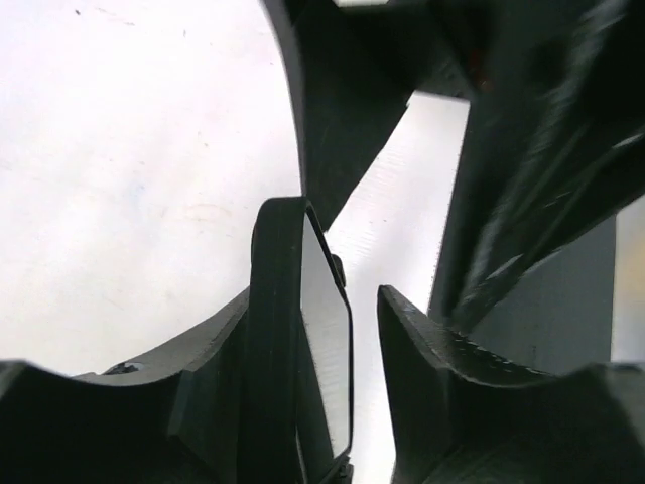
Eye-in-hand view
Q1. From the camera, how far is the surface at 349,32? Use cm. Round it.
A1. 15

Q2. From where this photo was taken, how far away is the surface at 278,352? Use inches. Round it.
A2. 3

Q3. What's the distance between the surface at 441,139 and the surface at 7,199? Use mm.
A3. 445

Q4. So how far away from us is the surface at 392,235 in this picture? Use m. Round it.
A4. 0.39

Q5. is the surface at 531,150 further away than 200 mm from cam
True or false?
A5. false

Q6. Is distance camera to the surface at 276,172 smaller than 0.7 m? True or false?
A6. true

